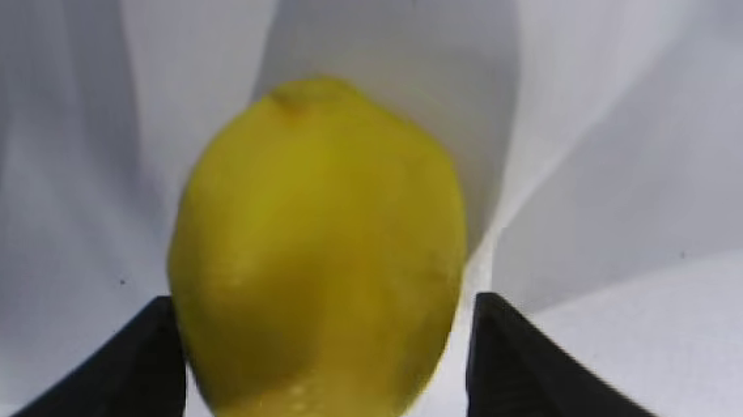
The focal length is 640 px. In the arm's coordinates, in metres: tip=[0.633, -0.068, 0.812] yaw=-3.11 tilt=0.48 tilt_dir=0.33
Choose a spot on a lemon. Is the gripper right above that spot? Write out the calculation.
Lemon: at (318, 326)
Going straight down, the gripper lands at: (321, 338)
Error right in the picture ≈ 0.005 m
Error up in the picture ≈ 0.016 m
Picture right, in the arm's axes = (cos(yaw), sin(yaw)) = (cos(-3.11), sin(-3.11)) = (-1.000, -0.032)
Picture up, in the arm's axes = (-sin(yaw), cos(yaw)) = (0.032, -1.000)
Move = error right · picture right + error up · picture up = 0.005 · (-1.000, -0.032) + 0.016 · (0.032, -1.000) = (-0.004, -0.016) m
Target = tip + move = (0.633, -0.068) + (-0.004, -0.016) = (0.629, -0.084) m
Distance to move = √((-0.004)² + (-0.016)²) = 0.016 m
Lined up (within 0.02 m)? 0.016 < 0.02, so yes
